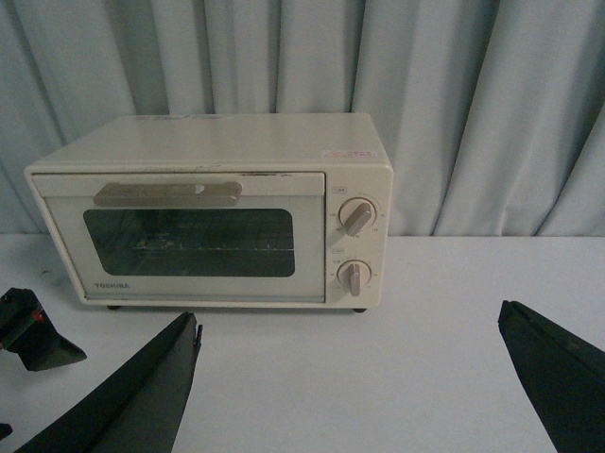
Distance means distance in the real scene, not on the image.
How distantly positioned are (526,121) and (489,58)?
0.10 metres

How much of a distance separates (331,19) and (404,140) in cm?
18.8

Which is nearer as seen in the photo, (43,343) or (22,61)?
(43,343)

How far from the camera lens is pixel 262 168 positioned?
0.36 meters

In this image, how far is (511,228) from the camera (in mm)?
630

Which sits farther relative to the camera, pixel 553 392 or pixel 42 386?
pixel 42 386

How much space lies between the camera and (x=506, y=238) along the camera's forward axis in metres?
0.64

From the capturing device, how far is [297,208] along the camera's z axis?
0.38 meters

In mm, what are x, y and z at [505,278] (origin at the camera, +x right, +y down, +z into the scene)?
(293, 69, 542)

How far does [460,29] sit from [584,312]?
1.298ft

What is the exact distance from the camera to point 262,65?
0.49 metres

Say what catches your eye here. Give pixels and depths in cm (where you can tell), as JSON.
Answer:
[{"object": "boxy cream oven", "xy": [213, 212]}, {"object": "curtain", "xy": [454, 94], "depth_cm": 51.1}, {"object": "smooth white table", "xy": [425, 377], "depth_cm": 39.9}, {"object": "flat bar handle", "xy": [167, 192], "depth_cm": 35.1}]

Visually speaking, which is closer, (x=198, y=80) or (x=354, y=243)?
(x=354, y=243)

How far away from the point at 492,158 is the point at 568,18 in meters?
0.18

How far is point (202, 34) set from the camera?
0.47 metres

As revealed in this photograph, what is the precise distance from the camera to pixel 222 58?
1.587 feet

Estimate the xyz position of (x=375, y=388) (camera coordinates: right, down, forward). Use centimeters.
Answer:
(7.5, 16.3, 38.8)

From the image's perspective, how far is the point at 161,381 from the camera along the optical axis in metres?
0.08
